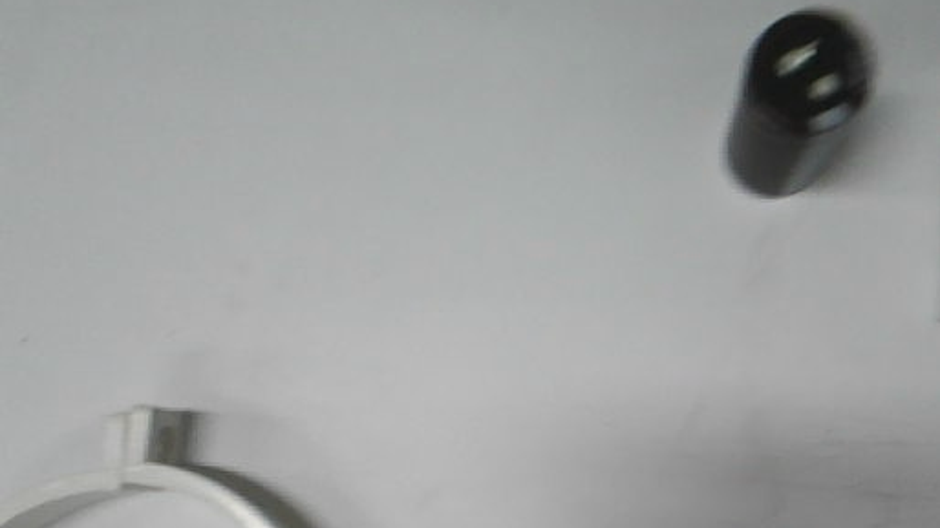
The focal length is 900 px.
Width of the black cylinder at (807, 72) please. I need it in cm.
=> 2.7 cm
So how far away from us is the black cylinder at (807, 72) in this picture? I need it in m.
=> 0.211 m
